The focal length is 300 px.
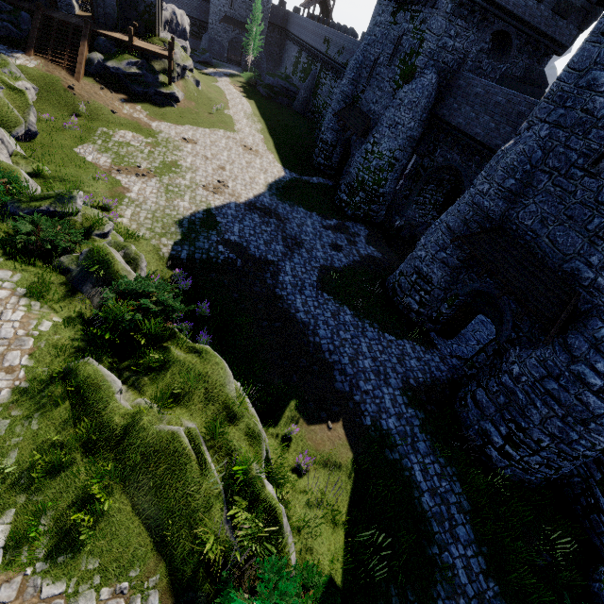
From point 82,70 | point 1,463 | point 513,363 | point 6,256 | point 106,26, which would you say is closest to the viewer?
point 1,463

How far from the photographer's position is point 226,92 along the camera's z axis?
1542 inches

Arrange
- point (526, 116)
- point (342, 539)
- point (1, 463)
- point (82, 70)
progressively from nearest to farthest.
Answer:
point (1, 463) < point (342, 539) < point (526, 116) < point (82, 70)

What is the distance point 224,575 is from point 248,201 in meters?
19.4

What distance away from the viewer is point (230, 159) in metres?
24.6

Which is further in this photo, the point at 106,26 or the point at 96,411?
the point at 106,26

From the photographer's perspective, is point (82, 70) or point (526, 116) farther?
point (82, 70)

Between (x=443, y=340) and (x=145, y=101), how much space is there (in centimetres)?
3046

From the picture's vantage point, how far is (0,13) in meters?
21.3

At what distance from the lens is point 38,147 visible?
1722 centimetres

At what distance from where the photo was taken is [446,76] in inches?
800

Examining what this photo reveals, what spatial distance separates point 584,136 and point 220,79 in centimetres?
4833

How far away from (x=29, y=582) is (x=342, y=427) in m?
8.77

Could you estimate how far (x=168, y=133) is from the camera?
2442cm

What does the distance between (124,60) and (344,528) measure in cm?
3415

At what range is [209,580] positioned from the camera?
18.4 ft

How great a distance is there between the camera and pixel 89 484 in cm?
590

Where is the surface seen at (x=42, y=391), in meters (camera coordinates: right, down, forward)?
(-5.98, 2.06, 6.98)

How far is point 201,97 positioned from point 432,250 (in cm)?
3111

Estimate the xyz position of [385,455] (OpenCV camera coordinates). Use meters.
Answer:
(3.09, 5.67, 11.17)

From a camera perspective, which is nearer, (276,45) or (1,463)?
(1,463)

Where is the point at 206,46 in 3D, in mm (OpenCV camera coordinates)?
(-17178, -45779, 54156)

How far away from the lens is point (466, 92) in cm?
1906
